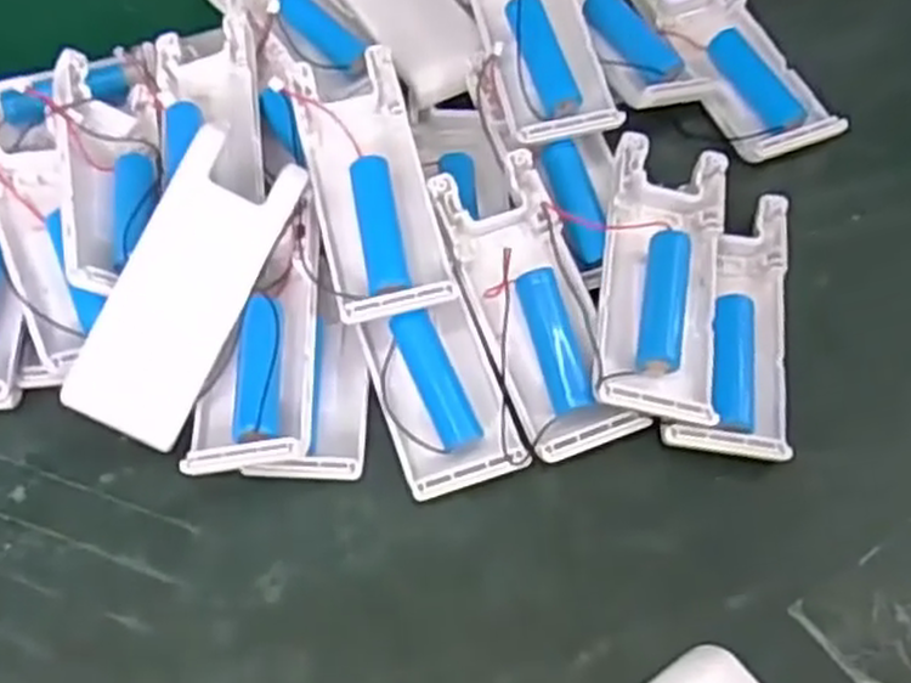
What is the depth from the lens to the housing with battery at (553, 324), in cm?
31.9
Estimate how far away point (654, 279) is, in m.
0.311
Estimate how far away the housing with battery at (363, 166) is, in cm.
32.6
